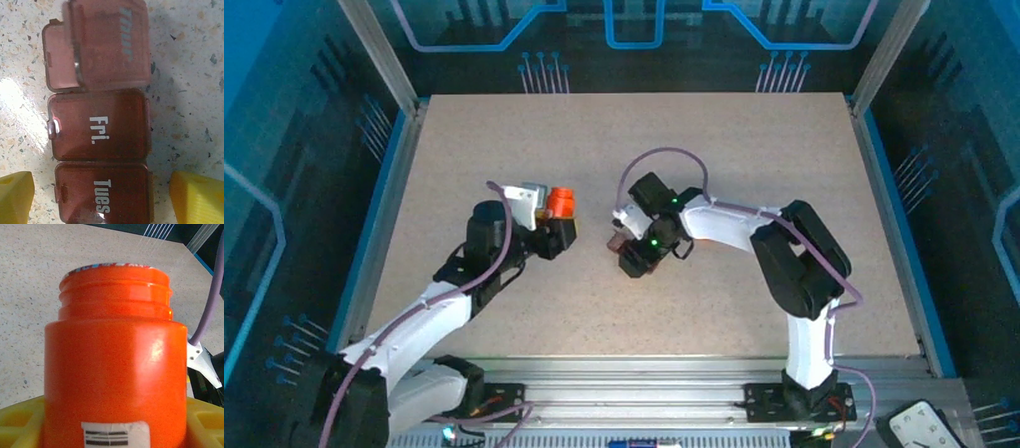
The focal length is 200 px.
the containers seen at (98, 131) gripper-relative location (metres; use signs: + is right and down and forward)	[-0.001, -0.031, -0.004]
